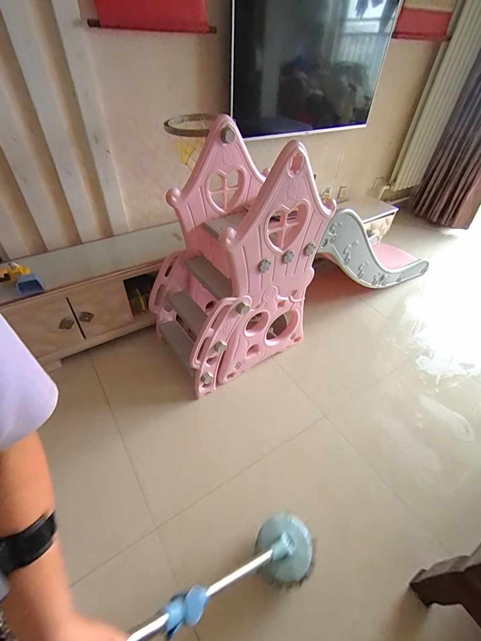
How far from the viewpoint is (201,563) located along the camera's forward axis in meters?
0.94

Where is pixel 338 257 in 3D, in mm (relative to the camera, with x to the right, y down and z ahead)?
(403, -262, 1258)

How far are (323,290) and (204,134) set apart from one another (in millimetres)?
1012

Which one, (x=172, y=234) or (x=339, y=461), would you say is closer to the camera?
(x=339, y=461)

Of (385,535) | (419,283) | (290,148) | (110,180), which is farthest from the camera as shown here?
(419,283)

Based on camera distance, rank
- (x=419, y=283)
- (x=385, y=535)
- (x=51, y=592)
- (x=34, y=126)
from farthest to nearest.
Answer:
(x=419, y=283) > (x=34, y=126) > (x=385, y=535) > (x=51, y=592)

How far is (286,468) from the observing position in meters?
1.17

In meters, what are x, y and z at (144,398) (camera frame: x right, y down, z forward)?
(-0.419, 0.338, 1.328)

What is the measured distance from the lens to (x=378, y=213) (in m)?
2.06

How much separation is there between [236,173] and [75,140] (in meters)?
0.64

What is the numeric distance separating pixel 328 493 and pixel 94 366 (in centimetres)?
108.6

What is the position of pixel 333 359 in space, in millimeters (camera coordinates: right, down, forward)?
(455, 192, 1495)

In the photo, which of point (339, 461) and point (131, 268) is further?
point (131, 268)

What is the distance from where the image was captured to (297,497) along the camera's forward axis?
3.589ft

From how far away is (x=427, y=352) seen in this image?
1528 millimetres

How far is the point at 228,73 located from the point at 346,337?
4.318 feet

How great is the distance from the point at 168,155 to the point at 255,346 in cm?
94.8

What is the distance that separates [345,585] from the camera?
2.940 feet

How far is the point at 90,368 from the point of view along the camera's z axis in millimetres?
1351

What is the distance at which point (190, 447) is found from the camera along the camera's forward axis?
1218 mm

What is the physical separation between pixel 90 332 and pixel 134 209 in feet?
2.07

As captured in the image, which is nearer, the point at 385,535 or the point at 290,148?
the point at 290,148

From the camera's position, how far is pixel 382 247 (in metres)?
2.00
